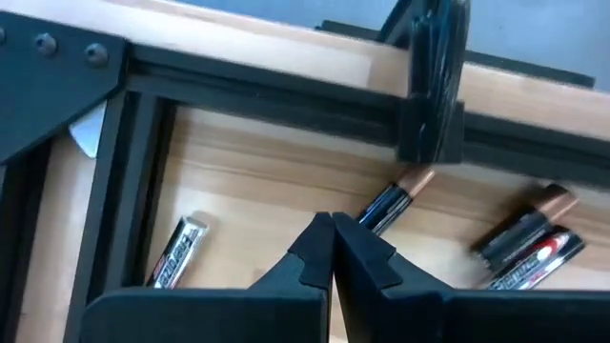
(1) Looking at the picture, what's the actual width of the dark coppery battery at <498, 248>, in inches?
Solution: 0.6in
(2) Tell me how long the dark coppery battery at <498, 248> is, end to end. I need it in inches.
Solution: 2.0in
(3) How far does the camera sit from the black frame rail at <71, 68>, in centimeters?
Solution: 12.4cm
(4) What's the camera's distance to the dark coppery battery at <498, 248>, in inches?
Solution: 5.6in
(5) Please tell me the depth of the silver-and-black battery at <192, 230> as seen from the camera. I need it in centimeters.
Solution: 14.4cm
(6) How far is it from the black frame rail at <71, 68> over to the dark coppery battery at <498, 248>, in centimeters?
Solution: 20.1cm
